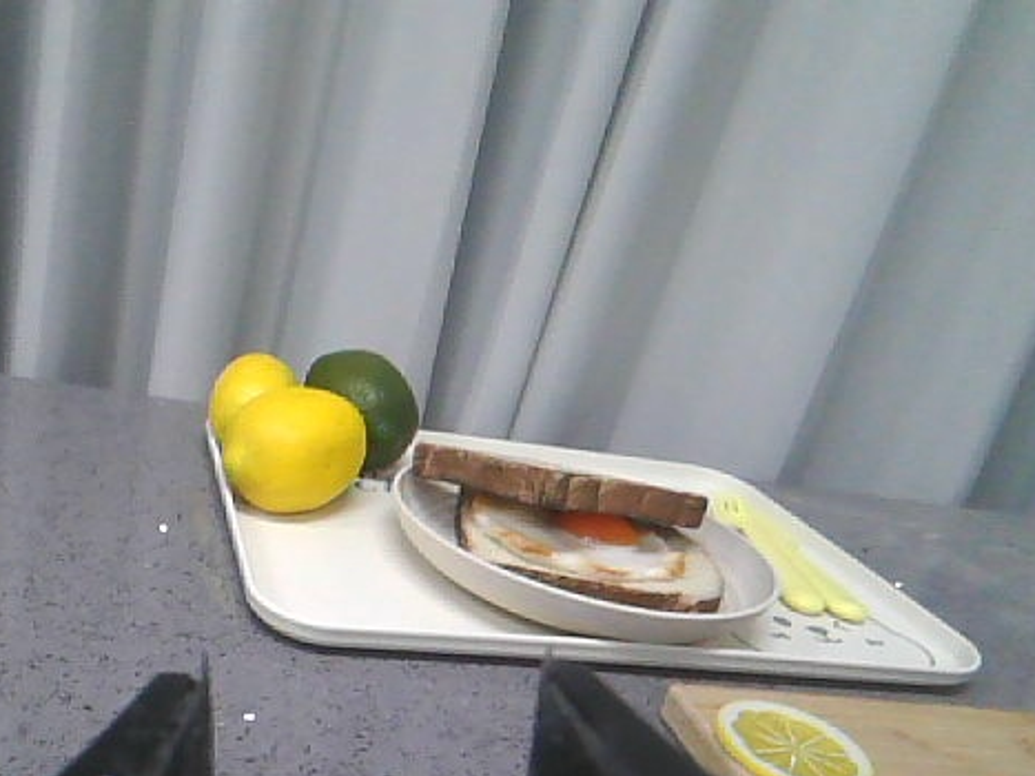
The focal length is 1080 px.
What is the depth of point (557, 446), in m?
0.799
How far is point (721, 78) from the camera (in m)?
0.743
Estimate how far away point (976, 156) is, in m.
0.806
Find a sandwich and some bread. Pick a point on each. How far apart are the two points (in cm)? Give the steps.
Sandwich: pixel (590, 522), depth ≈ 54.5 cm
Bread: pixel (552, 475), depth ≈ 49.5 cm
Offset across the image ≈ 3.6 cm
Depth offset = 54.5 - 49.5 = 5.0 cm
Distance = √(offset across the image² + depth offset²) = √(3.6² + 5.0²) = 6.2 cm
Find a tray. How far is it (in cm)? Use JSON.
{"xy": [322, 588], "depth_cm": 49.4}
